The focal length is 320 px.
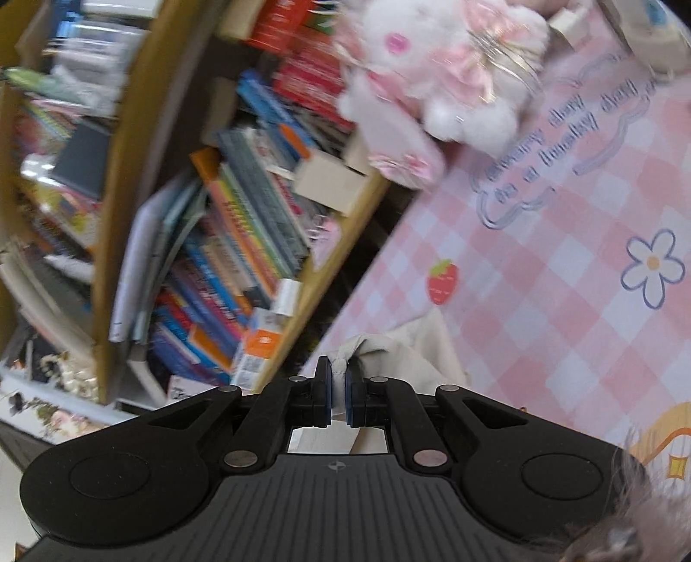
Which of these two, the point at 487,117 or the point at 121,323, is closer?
the point at 487,117

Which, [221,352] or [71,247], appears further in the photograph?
[221,352]

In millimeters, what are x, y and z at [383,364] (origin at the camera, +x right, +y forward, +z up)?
(23, 149, -37)

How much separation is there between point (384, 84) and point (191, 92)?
0.929 feet

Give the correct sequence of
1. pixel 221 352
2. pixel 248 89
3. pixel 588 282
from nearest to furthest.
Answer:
pixel 588 282 → pixel 248 89 → pixel 221 352

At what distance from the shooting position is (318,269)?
1.369 ft

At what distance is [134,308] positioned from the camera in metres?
0.387

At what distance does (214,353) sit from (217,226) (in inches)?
9.50

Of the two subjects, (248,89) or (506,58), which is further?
(248,89)

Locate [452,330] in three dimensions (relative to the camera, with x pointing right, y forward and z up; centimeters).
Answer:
(9.3, 24.0, -3.4)

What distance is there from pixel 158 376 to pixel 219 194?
381 mm

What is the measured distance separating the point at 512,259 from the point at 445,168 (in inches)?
4.72

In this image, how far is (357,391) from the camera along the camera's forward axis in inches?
3.78

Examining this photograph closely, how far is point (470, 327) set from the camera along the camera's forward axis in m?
0.225

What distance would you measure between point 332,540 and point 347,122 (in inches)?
14.99

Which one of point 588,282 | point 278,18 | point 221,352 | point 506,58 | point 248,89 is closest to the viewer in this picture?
point 588,282

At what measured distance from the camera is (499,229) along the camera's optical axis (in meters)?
0.221

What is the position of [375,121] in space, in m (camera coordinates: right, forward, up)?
(0.038, 0.263, 0.150)

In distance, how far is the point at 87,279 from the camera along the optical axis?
0.383m

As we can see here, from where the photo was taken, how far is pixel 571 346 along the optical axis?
0.483 feet

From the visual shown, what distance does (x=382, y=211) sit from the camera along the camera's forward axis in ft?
1.264

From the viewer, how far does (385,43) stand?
19.6 cm

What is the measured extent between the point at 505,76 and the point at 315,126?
0.760ft
